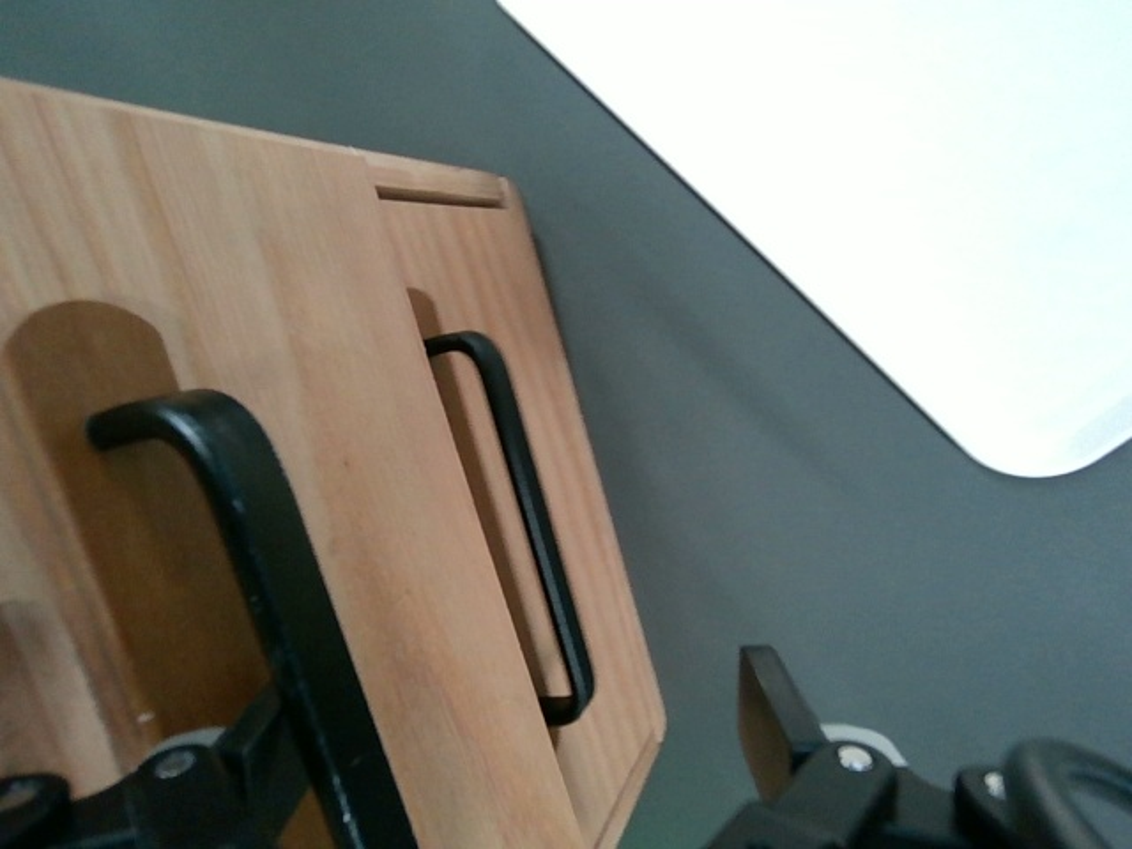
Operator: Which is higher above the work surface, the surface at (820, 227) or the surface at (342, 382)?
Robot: It's the surface at (342, 382).
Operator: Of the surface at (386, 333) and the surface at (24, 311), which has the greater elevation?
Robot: It's the surface at (24, 311).
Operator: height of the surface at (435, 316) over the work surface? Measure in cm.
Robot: Its height is 10.8 cm.
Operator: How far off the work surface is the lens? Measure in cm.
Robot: It's 35.3 cm up.
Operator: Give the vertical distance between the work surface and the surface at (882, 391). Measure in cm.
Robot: It's 0.0 cm up.
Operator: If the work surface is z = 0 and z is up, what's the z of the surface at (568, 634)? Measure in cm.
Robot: Its height is 12.7 cm.
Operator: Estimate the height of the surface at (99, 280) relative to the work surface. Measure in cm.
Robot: It's 26.0 cm up.
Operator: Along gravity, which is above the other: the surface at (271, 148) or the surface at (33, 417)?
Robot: The surface at (33, 417) is higher.
